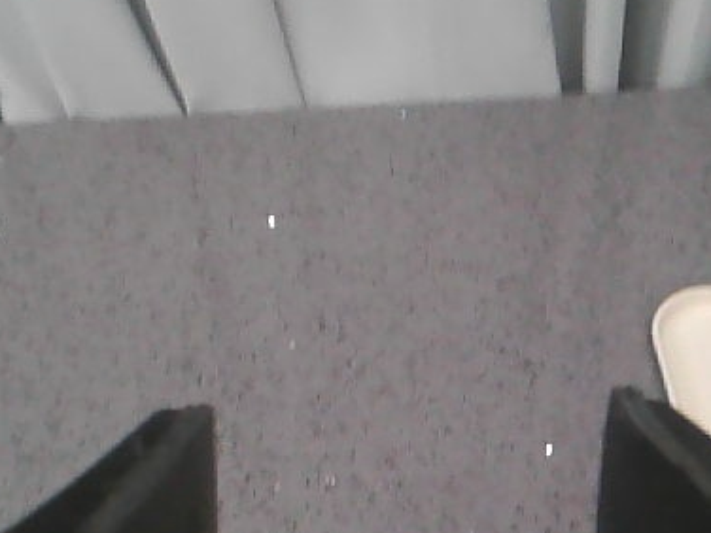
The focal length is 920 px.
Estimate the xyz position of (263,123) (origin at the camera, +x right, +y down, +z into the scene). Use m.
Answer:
(-0.067, -0.105, 0.682)

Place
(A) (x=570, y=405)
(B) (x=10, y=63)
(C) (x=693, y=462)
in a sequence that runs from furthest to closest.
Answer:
(B) (x=10, y=63), (A) (x=570, y=405), (C) (x=693, y=462)

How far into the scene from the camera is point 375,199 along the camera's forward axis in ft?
2.025

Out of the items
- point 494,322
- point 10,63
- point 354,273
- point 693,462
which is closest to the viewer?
point 693,462

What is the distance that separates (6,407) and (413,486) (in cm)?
23.4

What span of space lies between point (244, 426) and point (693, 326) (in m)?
0.256

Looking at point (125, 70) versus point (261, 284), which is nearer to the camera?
point (261, 284)

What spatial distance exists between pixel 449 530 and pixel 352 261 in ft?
0.618

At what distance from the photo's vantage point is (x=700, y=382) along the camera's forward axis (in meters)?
0.493

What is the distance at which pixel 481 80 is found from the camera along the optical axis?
0.670 m

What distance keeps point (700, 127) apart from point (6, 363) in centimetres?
47.5

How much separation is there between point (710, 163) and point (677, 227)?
6.7cm

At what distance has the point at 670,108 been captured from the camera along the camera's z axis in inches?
25.63

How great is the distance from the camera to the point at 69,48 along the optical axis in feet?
2.124

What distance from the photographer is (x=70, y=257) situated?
608mm

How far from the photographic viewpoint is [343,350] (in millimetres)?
536

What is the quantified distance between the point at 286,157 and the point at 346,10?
0.361 ft

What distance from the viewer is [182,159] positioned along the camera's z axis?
2.173ft

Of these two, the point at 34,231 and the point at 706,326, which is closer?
the point at 706,326

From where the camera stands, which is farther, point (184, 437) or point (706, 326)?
point (706, 326)

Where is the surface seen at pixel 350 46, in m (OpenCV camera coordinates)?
(-0.003, -0.157, 0.659)

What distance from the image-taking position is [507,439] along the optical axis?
0.486 metres

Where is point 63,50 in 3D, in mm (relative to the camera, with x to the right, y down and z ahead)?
(-200, -149, 649)
